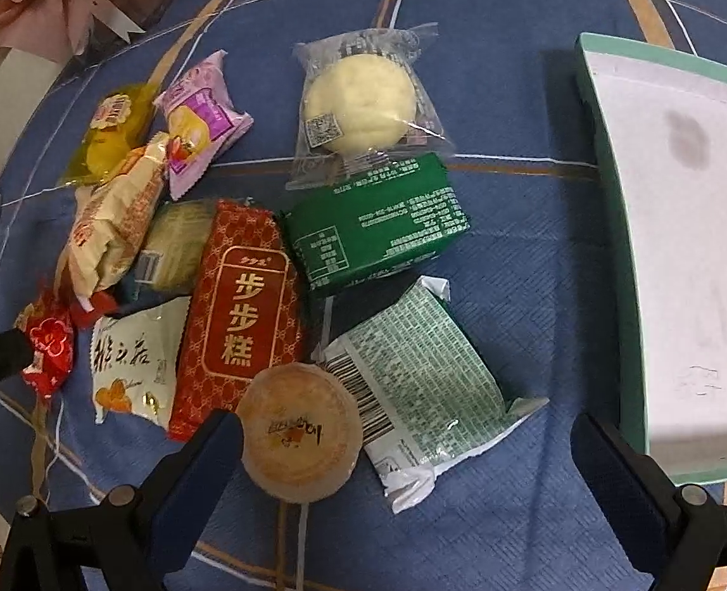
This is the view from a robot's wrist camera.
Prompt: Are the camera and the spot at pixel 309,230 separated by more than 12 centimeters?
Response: yes

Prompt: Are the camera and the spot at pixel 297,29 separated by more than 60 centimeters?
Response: no

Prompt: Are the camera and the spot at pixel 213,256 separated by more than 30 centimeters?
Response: no

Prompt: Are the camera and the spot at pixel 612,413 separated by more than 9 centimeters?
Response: yes

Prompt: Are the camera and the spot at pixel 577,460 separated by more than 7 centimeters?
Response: yes

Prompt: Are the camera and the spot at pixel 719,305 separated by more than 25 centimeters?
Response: no

